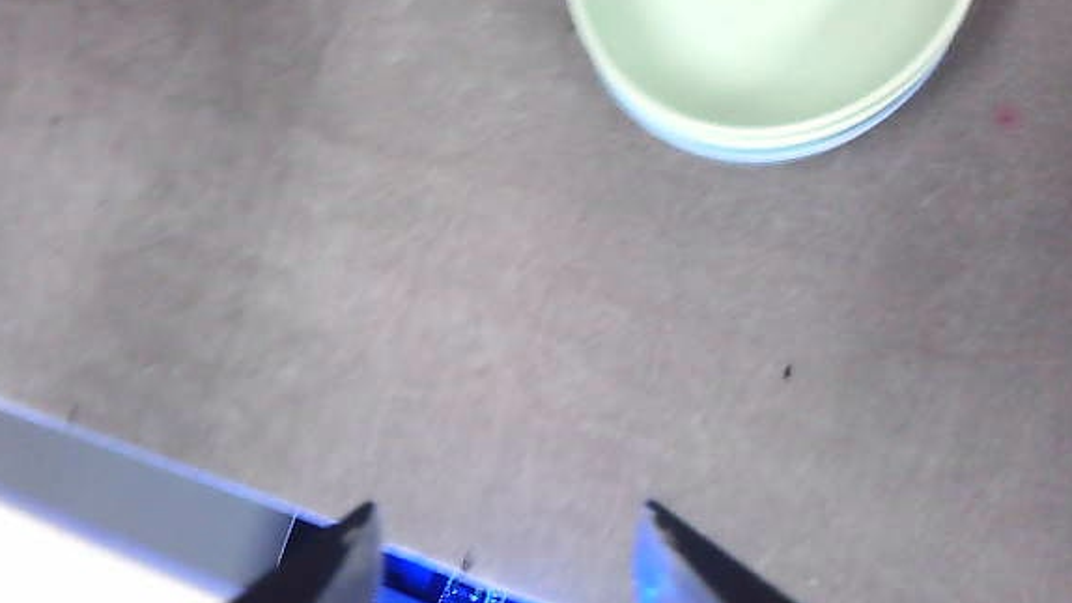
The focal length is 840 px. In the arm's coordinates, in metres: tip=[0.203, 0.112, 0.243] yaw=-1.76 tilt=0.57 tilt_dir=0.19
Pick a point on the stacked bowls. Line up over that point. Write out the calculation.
Stacked bowls: at (775, 27)
Going straight down, the gripper lands at: (630, 505)
Error right in the image: about 0.063 m
Error up in the image: about 0.201 m
Image right, in the arm's axes = (cos(yaw), sin(yaw)) = (cos(-1.76), sin(-1.76)) = (-0.188, -0.982)
Image up, in the arm's axes = (-sin(yaw), cos(yaw)) = (0.982, -0.188)
Move = error right * image right + error up * image up = 0.063 * (-0.188, -0.982) + 0.201 * (0.982, -0.188) = (0.186, -0.100) m
Target = tip + move = (0.203, 0.112) + (0.186, -0.100) = (0.389, 0.012) m
Length of the move = sqrt(0.186^2 + (-0.100)^2) = 0.211 m
Already lined up (within 0.02 m)? 0.211 >= 0.02, so no
